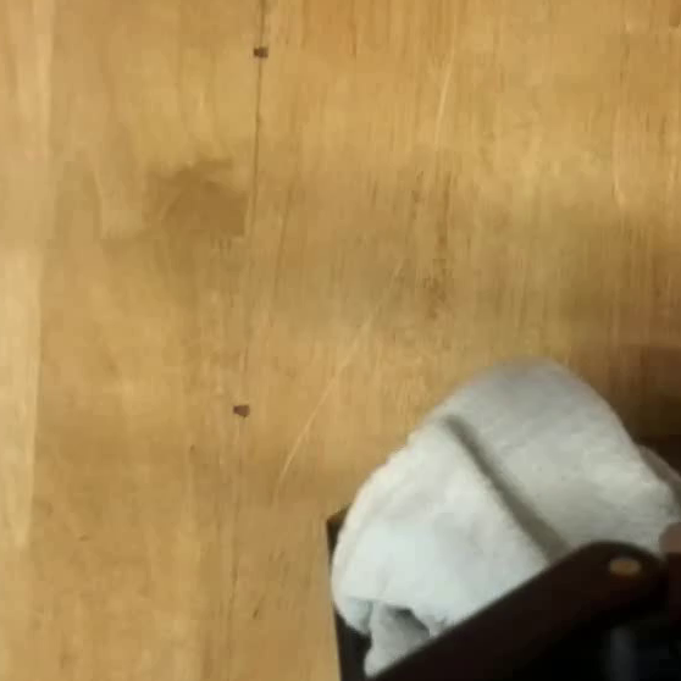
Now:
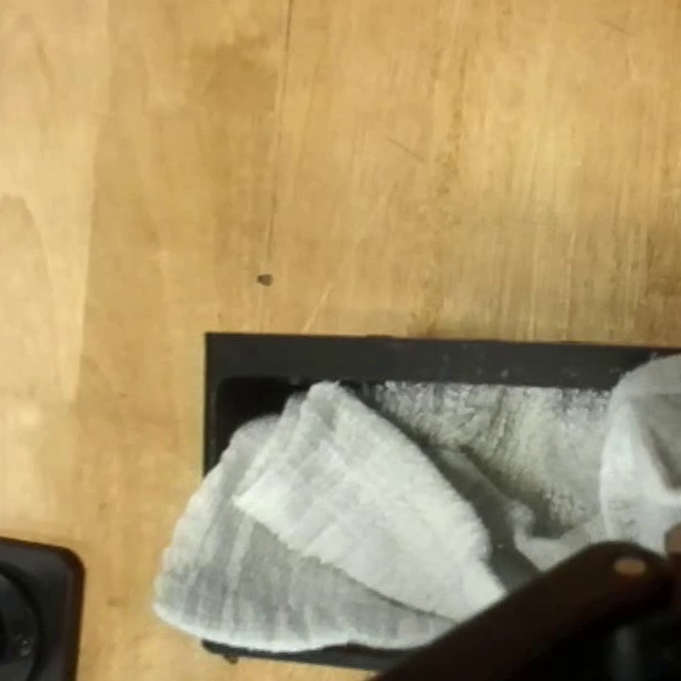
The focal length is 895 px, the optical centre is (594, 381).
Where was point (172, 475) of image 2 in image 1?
[146, 619]
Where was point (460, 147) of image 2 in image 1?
[447, 271]
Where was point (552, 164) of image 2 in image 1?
[542, 287]
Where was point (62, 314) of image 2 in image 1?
[9, 454]
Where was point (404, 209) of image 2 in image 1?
[390, 334]
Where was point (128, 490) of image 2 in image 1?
[95, 638]
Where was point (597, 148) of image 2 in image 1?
[587, 271]
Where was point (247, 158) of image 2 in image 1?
[215, 284]
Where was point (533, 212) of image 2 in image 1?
[525, 336]
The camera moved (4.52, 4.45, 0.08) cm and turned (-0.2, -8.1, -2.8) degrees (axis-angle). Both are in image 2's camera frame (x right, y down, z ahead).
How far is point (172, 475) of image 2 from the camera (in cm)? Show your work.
In image 1: (146, 619)
Lens distortion: small
Without the rotation = (146, 619) rotated by (0.2, 8.1, 2.8) degrees = (285, 584)
Disparity in x = 285 - 172 = 113 px
Pixels from centre = 285 - 594 = -309 px
Depth = (focal length * move right - pixels from centre * move ahead) / disparity = (895 * 4.52 - (-309) * 0.08) / 113 = (4045.4 - (-24.72)) / 113 = 4070.12 / 113 = 36.0 cm
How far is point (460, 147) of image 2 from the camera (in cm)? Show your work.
In image 1: (447, 271)
Lens distortion: small
Without the rotation = (447, 271) rotated by (0.2, 8.1, 2.8) degrees = (580, 265)
Disparity in x = 580 - 460 = 120 px
Pixels from centre = 580 - 594 = -14 px
Depth = (focal length * move right - pixels from centre * move ahead) / disparity = (895 * 4.52 - (-14) * 0.08) / 120 = (4045.4 - (-1.12)) / 120 = 4046.52 / 120 = 33.7 cm
